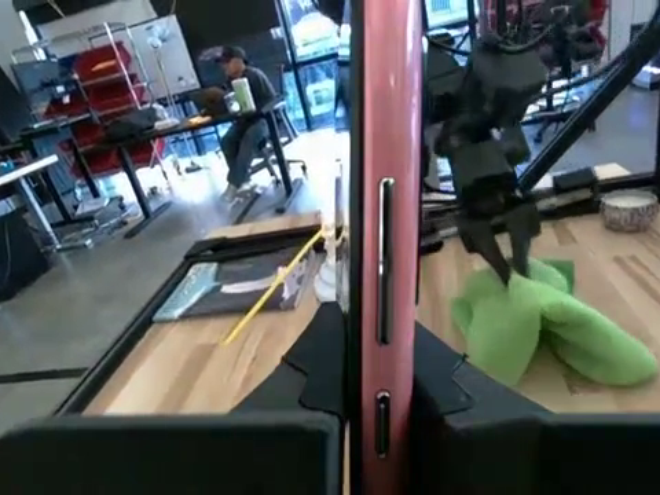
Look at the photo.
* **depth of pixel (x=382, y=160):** 2.6 inches.
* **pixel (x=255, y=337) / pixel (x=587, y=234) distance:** 17.8 inches.
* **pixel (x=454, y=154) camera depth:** 17.2 inches.
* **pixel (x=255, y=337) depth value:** 21.8 inches.
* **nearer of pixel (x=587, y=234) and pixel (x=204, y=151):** Pixel (x=587, y=234).
